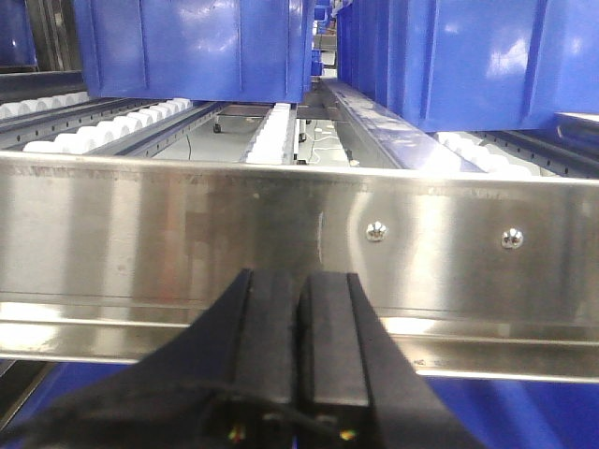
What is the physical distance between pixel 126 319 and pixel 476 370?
0.163 m

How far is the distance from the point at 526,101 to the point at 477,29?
89mm

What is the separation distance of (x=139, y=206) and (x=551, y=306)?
0.187m

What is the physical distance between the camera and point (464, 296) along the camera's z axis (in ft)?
0.682

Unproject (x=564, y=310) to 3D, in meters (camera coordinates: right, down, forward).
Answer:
(0.124, 0.048, 0.210)

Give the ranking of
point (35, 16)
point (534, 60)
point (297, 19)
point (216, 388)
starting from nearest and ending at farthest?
point (216, 388) < point (534, 60) < point (297, 19) < point (35, 16)

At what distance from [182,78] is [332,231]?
53.3cm

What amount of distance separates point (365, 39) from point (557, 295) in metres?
0.563

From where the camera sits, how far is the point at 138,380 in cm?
6.8

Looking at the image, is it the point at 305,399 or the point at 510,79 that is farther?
the point at 510,79

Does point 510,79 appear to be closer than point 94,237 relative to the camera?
No

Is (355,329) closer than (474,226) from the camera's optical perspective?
Yes

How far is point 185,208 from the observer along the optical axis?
0.199 meters

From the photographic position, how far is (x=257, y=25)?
0.632m

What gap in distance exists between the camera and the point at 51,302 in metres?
0.212

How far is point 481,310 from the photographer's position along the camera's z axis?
8.25 inches

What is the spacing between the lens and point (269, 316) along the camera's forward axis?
0.090m

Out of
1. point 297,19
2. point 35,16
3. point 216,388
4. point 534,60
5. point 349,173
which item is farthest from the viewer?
point 35,16

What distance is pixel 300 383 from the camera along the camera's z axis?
76mm

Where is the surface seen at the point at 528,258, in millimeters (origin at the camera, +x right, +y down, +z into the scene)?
(104, 24, 202)

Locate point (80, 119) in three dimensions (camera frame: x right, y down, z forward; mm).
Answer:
(-249, -100, 556)

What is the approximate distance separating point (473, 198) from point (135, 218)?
144mm

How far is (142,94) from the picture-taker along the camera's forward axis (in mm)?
676
